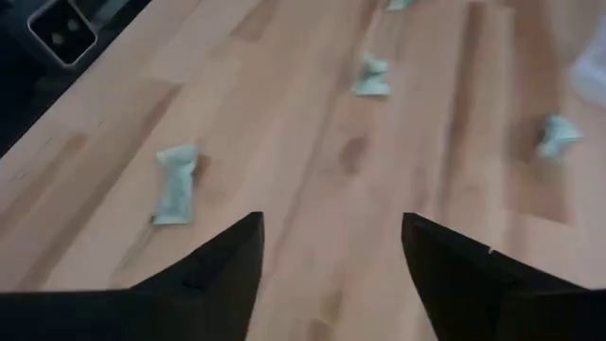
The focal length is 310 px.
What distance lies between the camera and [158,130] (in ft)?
0.828

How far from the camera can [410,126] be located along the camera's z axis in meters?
0.250

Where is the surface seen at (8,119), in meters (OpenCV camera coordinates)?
(-0.252, -0.043, 0.256)

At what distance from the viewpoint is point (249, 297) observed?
0.289 ft

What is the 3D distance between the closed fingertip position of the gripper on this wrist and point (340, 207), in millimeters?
110

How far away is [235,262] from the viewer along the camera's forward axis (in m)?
0.075

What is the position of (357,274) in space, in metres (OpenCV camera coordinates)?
(0.031, 0.066, 0.196)

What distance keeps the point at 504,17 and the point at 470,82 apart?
0.350 feet

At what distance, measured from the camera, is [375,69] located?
281 millimetres

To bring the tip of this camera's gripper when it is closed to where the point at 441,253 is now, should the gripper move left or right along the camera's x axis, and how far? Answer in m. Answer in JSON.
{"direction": "right", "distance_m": 0.024}

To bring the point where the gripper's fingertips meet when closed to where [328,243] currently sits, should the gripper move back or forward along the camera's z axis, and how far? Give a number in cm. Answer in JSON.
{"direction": "forward", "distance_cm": 9.7}

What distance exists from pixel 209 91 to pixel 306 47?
101 mm

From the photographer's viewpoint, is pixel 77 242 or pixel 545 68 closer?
pixel 77 242

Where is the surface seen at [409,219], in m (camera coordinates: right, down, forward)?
(0.033, 0.016, 0.101)

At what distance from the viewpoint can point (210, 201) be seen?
222 millimetres

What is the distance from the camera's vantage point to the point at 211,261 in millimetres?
70

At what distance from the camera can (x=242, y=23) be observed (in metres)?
0.315

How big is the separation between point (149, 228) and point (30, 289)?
77 millimetres

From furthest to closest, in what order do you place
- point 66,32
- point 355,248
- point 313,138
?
point 66,32
point 313,138
point 355,248

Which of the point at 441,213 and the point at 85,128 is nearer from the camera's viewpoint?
the point at 441,213

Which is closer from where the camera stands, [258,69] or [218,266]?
[218,266]

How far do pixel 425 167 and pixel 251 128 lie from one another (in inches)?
5.52

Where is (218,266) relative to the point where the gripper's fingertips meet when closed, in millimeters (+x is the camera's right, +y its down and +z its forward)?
(-31, 3, -41)

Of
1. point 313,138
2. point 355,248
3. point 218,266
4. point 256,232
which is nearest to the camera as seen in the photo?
point 218,266

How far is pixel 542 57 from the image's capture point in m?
0.285

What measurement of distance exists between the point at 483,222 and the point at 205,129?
0.220 m

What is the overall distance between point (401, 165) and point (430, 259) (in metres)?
0.155
